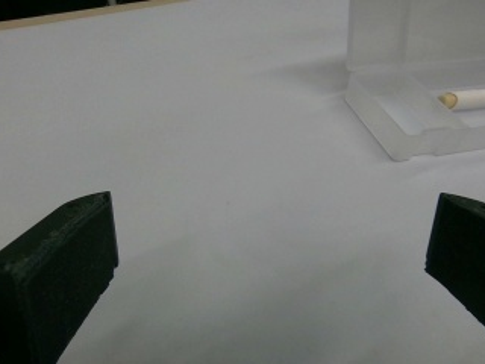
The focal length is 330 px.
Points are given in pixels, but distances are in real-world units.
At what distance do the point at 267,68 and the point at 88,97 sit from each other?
5.54 inches

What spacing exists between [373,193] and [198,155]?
0.102 m

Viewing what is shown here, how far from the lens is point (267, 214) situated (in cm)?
16.9

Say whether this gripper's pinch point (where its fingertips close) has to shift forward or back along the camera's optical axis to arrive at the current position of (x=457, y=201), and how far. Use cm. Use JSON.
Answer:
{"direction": "back", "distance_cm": 2.8}

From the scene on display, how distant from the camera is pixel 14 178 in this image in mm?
183

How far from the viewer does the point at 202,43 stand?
0.302 meters

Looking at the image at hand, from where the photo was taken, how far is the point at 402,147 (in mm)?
191

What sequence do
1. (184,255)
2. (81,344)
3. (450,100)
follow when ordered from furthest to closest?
(450,100) > (184,255) > (81,344)

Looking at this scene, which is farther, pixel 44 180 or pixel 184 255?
pixel 44 180

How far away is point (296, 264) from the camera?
0.149 meters

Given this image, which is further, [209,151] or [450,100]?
[450,100]

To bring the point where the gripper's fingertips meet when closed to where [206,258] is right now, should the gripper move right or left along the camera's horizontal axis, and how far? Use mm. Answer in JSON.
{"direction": "left", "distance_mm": 26}

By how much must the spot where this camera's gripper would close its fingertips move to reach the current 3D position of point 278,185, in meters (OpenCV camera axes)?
(0.010, -0.005, 0.069)

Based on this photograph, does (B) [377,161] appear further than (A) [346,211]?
Yes

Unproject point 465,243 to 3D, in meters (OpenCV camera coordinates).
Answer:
(0.056, 0.015, 0.082)

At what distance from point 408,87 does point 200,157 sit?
15.6 centimetres

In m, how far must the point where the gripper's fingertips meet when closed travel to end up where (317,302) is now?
0.054

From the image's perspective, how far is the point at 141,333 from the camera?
128 mm

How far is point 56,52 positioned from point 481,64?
352 millimetres

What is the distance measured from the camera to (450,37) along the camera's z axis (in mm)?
239

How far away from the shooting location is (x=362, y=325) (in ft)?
0.431

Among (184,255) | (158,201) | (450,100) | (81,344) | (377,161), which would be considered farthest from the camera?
(450,100)

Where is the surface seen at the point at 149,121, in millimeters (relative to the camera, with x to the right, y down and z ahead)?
(-62, -40, 221)

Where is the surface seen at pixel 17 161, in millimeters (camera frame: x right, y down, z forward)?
(-133, -12, 193)

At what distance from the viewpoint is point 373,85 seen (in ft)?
0.782

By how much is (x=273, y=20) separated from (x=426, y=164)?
228 mm

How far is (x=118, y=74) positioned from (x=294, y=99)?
0.461 ft
